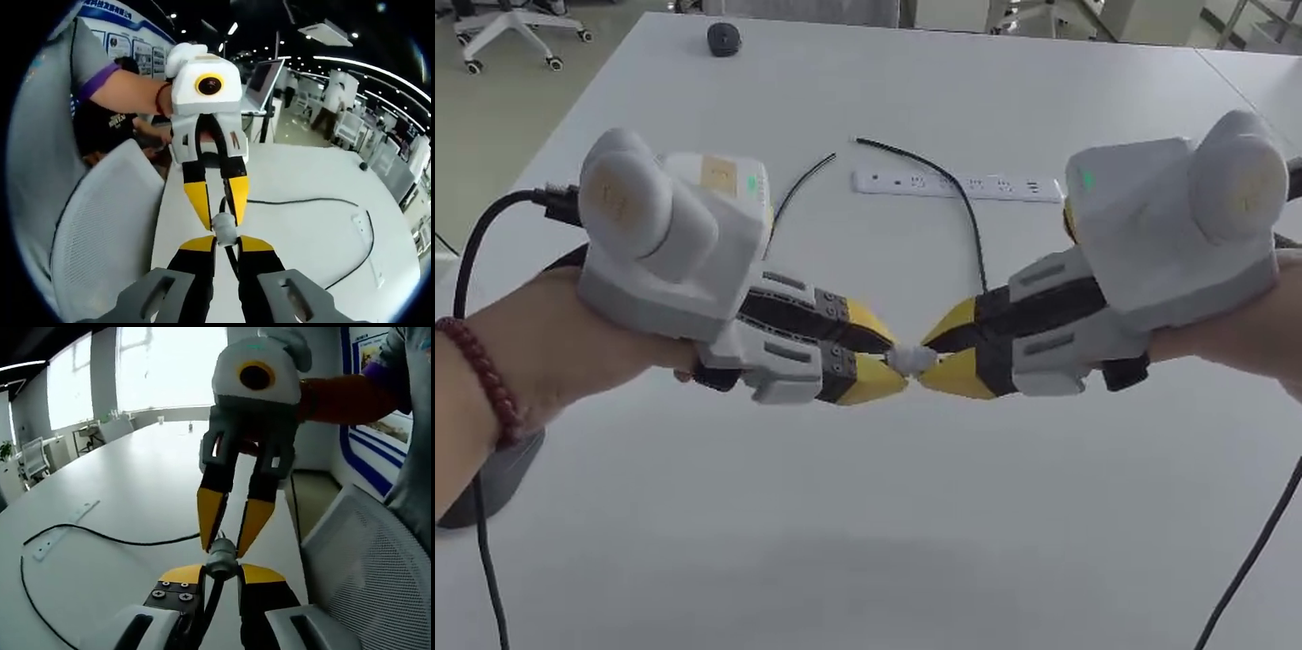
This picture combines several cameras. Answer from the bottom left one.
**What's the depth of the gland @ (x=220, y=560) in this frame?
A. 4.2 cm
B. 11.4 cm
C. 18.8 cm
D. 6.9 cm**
B

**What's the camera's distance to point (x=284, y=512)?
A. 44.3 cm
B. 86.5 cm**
A

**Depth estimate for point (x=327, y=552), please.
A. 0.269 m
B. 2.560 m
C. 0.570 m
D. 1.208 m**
A

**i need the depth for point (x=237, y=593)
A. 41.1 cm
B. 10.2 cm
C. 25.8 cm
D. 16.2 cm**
C

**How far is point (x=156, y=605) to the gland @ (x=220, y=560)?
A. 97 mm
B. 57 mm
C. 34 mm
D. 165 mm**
B

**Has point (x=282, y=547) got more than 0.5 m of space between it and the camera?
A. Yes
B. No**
B

